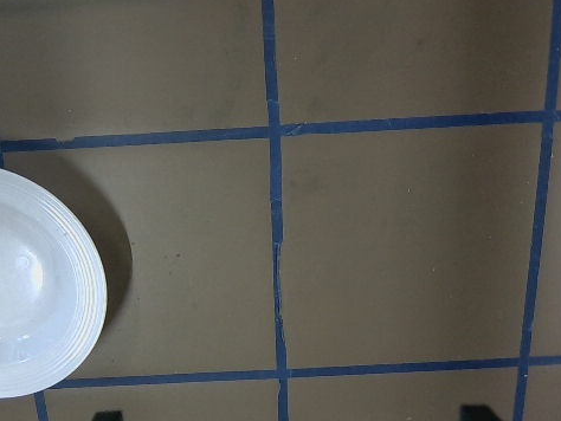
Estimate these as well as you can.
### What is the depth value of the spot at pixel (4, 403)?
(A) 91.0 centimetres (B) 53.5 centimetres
(B)

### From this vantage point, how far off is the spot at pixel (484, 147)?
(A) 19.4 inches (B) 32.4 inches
(A)

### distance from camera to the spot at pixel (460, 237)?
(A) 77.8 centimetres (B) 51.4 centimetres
(B)

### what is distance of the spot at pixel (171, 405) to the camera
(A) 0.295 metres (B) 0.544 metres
(B)

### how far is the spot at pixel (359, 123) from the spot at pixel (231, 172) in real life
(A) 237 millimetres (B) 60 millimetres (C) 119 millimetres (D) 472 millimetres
(C)

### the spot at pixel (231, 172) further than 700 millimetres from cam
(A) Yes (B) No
(B)

